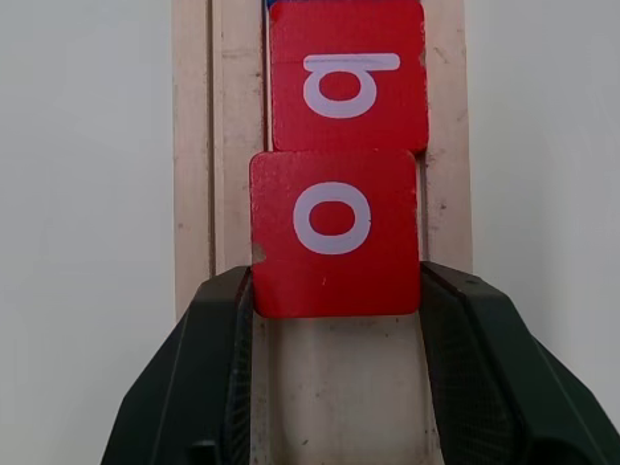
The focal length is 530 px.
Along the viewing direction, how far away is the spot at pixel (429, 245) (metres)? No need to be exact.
0.11 metres

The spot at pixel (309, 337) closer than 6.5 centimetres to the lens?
no

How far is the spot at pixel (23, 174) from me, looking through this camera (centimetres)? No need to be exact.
11 centimetres

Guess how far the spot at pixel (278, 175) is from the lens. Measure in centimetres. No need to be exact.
9 centimetres

